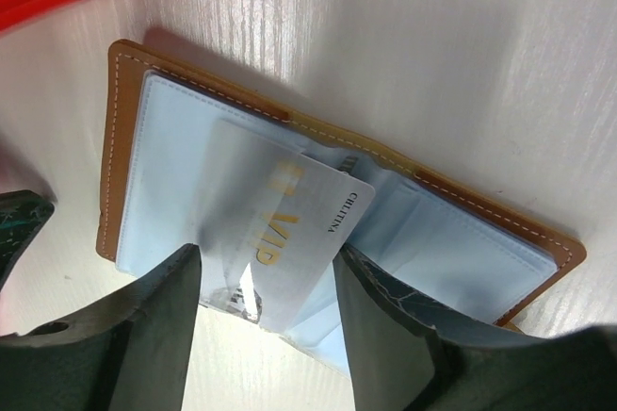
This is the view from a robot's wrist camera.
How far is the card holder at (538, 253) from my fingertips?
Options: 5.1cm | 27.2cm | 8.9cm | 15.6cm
8.9cm
